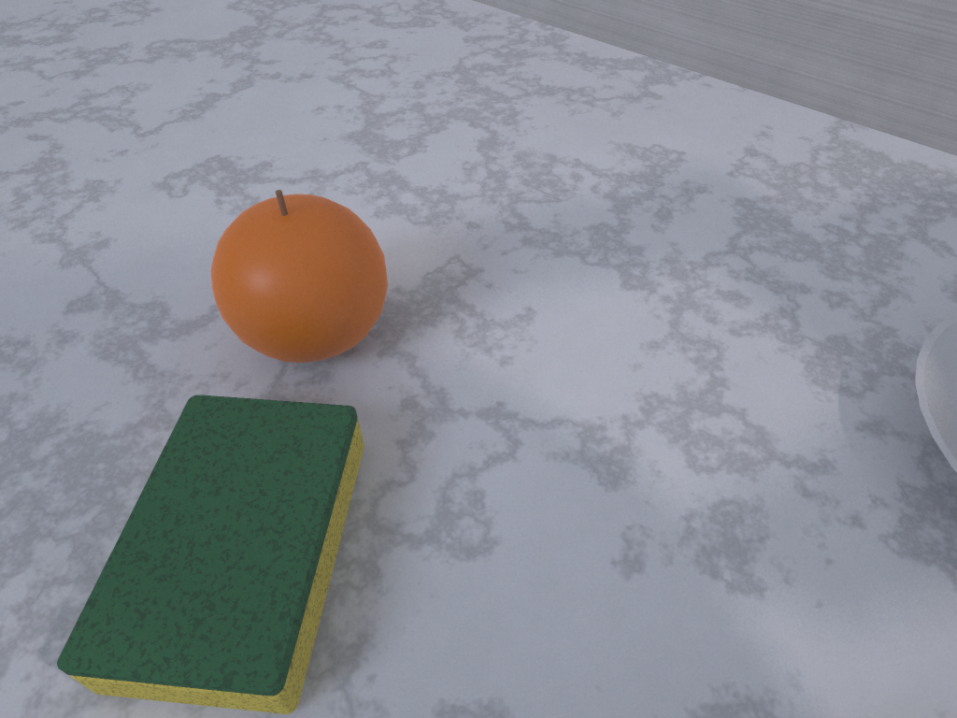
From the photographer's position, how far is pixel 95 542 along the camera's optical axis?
0.237 meters

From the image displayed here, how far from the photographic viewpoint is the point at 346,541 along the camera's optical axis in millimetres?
237

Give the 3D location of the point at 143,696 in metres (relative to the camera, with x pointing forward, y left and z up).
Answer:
(0.197, 0.100, -0.101)

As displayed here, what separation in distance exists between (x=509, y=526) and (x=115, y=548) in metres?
0.130

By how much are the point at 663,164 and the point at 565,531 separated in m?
0.258

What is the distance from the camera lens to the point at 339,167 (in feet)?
1.324

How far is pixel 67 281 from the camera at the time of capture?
1.095 ft

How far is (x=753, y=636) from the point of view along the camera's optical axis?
0.700 feet

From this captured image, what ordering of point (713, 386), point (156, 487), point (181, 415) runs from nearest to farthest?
point (156, 487) < point (181, 415) < point (713, 386)

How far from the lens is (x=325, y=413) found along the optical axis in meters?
0.244

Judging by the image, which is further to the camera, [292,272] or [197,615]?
[292,272]

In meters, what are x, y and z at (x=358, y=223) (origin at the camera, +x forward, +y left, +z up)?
(0.271, 0.049, 0.056)

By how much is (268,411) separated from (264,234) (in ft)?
0.223

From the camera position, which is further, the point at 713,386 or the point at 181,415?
the point at 713,386

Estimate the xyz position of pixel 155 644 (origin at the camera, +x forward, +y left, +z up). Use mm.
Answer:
(188, 92, -82)

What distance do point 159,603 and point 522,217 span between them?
25.8cm

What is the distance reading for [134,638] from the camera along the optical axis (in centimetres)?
19.0

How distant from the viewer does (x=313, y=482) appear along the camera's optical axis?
0.734 ft

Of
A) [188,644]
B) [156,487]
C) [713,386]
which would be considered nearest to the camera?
[188,644]

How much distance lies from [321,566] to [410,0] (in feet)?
1.766

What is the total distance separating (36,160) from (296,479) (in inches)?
12.96

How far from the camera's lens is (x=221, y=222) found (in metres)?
0.367

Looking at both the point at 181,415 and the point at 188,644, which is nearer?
the point at 188,644
